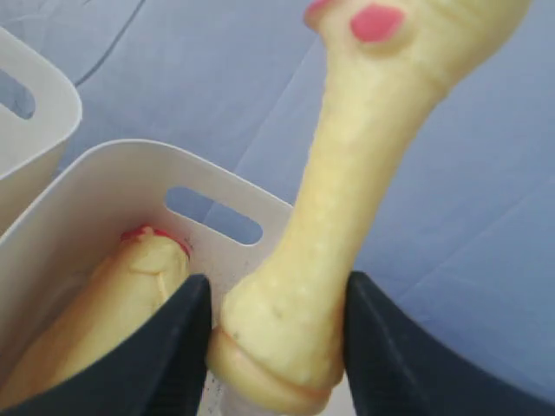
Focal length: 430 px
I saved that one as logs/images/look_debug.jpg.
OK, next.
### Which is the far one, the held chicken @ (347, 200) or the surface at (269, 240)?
surface at (269, 240)

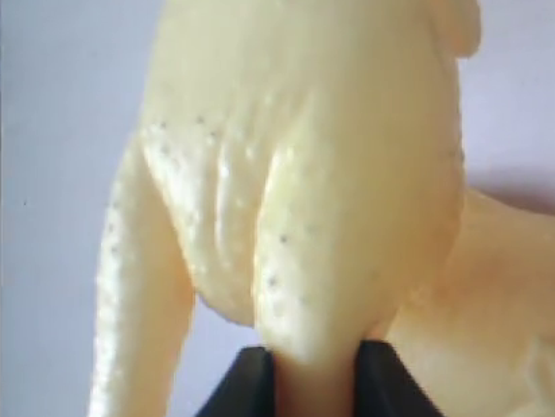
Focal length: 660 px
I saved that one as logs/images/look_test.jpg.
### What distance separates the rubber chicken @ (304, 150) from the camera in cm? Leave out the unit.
12.0

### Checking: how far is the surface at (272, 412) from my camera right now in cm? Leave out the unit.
10.2

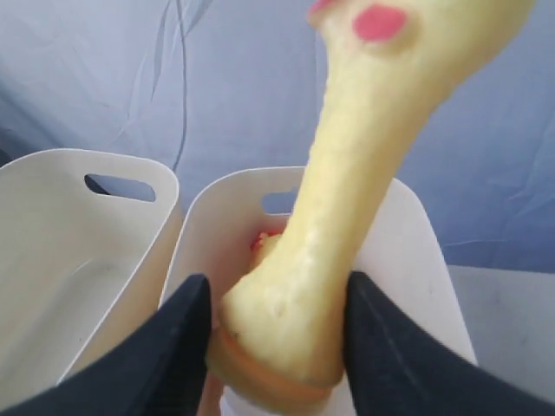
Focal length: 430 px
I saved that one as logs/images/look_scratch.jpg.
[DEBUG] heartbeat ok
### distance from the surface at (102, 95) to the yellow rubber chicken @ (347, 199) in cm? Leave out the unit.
56.8

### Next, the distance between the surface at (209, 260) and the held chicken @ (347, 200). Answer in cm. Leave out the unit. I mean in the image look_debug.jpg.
21.6

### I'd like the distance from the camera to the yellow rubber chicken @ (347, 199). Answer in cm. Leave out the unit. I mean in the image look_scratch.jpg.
10.0

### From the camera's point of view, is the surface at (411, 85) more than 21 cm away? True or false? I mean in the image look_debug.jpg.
False

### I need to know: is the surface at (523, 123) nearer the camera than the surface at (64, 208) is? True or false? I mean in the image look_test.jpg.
True

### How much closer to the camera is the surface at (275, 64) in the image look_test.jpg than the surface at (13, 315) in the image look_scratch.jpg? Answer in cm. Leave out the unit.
28.4

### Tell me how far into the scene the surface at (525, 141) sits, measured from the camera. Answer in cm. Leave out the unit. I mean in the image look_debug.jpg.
39.5

